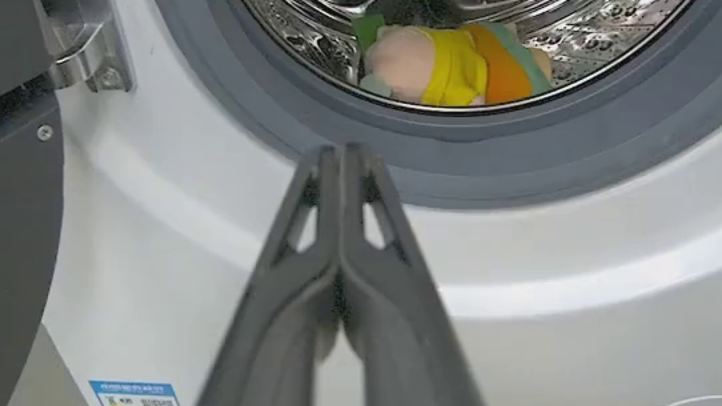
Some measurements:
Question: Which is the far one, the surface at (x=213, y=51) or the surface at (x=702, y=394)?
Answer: The surface at (x=702, y=394).

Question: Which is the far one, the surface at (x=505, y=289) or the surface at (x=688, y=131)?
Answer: The surface at (x=505, y=289).

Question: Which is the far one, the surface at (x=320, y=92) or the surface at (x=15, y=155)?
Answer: The surface at (x=320, y=92).

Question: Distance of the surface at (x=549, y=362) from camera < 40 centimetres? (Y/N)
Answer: N.

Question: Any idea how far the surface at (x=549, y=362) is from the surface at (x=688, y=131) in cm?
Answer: 19.9 centimetres.

